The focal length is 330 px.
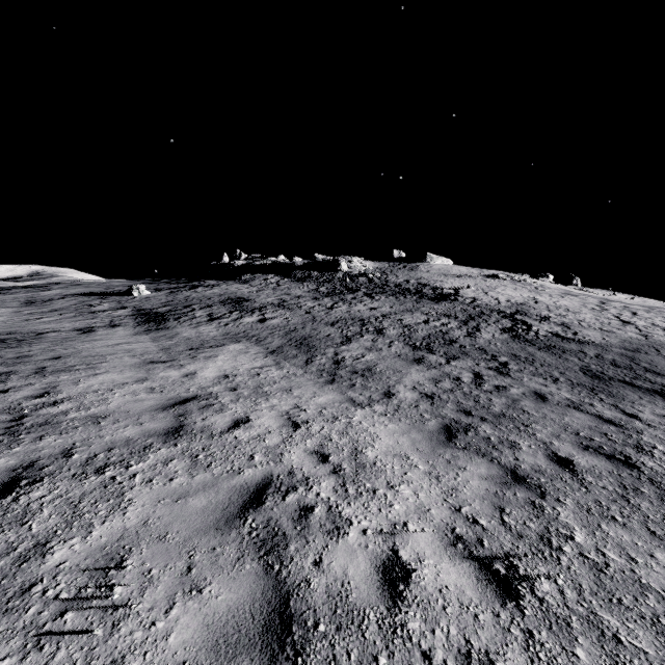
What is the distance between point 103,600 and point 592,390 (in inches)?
483

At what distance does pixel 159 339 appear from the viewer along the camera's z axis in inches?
591

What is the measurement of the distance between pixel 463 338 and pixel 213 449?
13.7 metres

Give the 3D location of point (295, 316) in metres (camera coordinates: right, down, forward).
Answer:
(-2.31, -1.01, 20.83)

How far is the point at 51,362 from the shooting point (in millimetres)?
10258

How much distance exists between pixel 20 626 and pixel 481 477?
5.40 metres

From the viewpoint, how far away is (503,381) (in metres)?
10.5

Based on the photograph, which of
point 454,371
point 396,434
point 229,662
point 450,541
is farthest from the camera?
point 454,371

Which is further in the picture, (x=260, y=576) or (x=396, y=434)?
(x=396, y=434)

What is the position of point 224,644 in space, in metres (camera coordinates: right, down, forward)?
(-0.83, 2.40, 2.55)

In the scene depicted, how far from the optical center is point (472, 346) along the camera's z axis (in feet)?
48.5

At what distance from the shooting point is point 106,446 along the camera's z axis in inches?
211

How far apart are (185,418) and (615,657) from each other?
21.6ft

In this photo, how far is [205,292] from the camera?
33.2 metres

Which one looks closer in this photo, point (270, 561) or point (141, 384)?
point (270, 561)

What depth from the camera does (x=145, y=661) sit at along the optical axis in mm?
2418

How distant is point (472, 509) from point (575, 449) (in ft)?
10.4

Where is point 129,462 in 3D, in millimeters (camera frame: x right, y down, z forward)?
(-2983, 1915, 4883)

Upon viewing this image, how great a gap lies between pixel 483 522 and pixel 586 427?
463cm

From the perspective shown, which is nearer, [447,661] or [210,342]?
[447,661]

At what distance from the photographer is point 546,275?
6475 cm

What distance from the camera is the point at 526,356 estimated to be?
528 inches

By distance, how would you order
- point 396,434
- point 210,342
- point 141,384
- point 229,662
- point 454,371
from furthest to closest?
point 210,342, point 454,371, point 141,384, point 396,434, point 229,662
